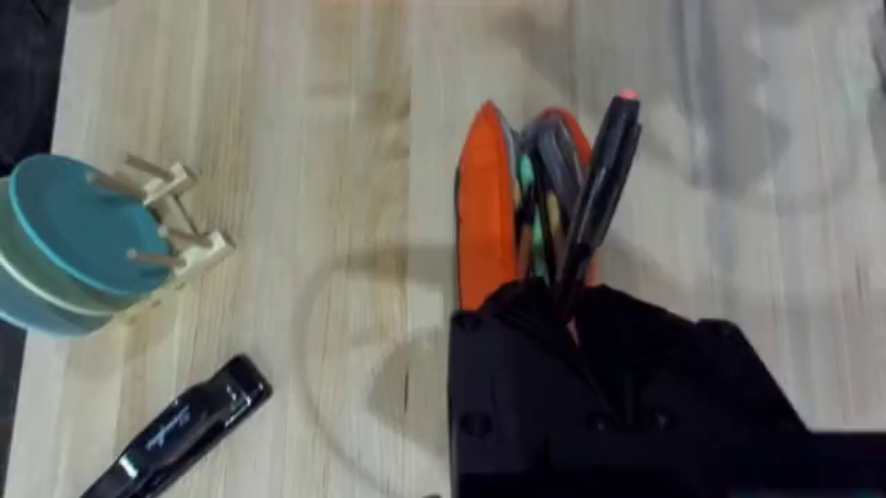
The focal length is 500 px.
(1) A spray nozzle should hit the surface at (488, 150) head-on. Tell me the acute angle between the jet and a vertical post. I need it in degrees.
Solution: 32
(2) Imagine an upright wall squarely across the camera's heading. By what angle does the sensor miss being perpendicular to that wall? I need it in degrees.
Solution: 10
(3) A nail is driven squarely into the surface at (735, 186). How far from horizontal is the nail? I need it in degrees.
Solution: 90
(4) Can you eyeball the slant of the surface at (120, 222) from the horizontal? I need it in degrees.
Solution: 87
